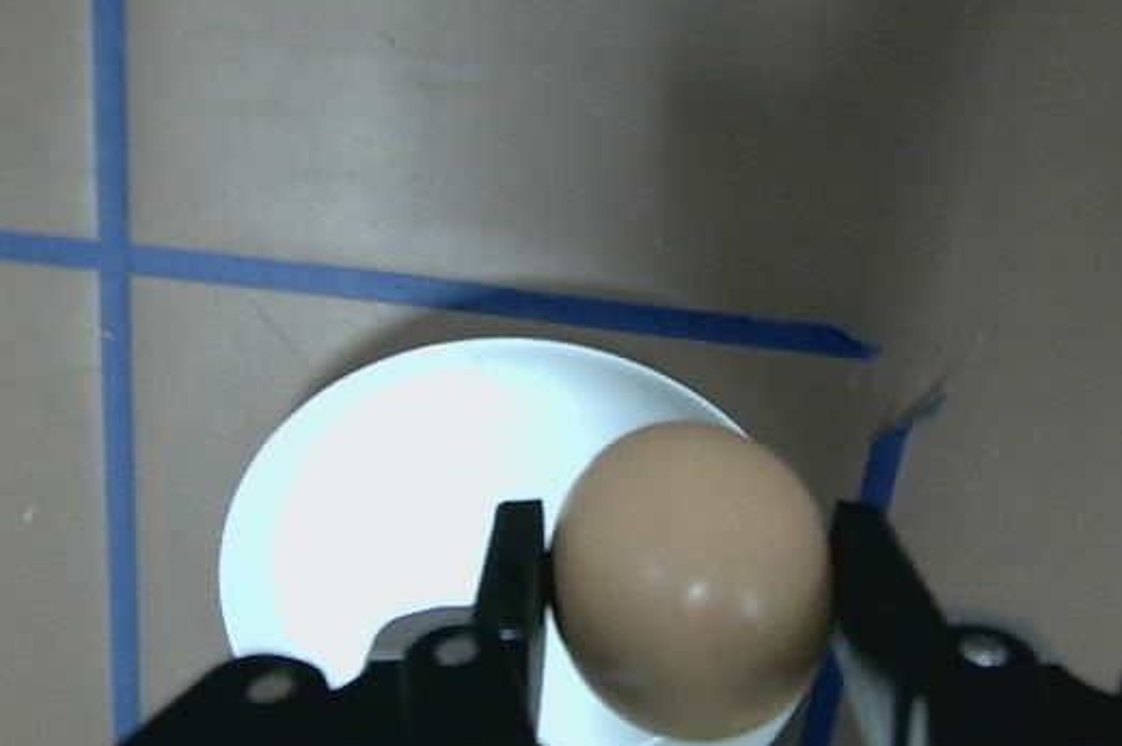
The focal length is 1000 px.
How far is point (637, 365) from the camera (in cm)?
28.2
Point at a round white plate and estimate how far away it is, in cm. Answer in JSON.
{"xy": [389, 516], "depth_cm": 30.9}
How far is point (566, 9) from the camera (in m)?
0.268
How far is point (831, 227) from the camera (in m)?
0.281
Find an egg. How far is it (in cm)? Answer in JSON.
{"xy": [693, 576], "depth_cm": 12.8}
